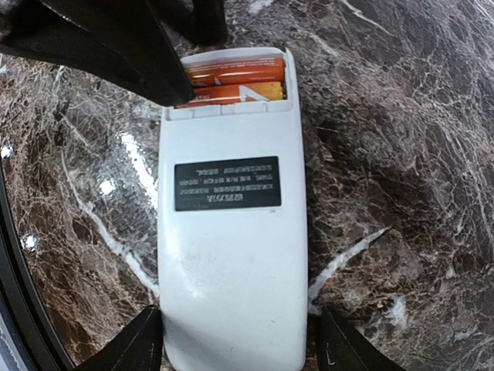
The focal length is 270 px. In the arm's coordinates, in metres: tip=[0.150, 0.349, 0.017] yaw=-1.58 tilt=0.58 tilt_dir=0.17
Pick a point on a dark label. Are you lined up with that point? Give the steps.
Dark label: at (248, 182)
Going straight down, the gripper lands at: (240, 320)
Offset right in the picture ≈ 0.005 m
Offset up in the picture ≈ 0.053 m
Picture right, in the arm's axes = (cos(yaw), sin(yaw)) = (cos(-1.58), sin(-1.58)) = (-0.009, -1.000)
Picture up, in the arm's axes = (-sin(yaw), cos(yaw)) = (1.000, -0.009)
Move = offset right × picture right + offset up × picture up = 0.005 × (-0.009, -1.000) + 0.053 × (1.000, -0.009) = (0.053, -0.005) m
New position = tip + move = (0.150, 0.349) + (0.053, -0.005) = (0.203, 0.344) m
Length of the move = √(0.053² + (-0.005)²) = 0.053 m
Lined up (within 0.02 m)? 0.053 ≥ 0.02, so no
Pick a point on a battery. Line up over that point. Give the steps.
Battery: at (232, 73)
Going straight down, the gripper lands at: (240, 320)
Offset right in the picture ≈ -0.002 m
Offset up in the picture ≈ 0.097 m
Picture right, in the arm's axes = (cos(yaw), sin(yaw)) = (cos(-1.58), sin(-1.58)) = (-0.009, -1.000)
Picture up, in the arm's axes = (-sin(yaw), cos(yaw)) = (1.000, -0.009)
Move = offset right × picture right + offset up × picture up = -0.002 × (-0.009, -1.000) + 0.097 × (1.000, -0.009) = (0.097, 0.001) m
New position = tip + move = (0.150, 0.349) + (0.097, 0.001) = (0.247, 0.350) m
Length of the move = √(0.097² + 0.001²) = 0.097 m
Already lined up (within 0.02 m)? 0.097 ≥ 0.02, so no
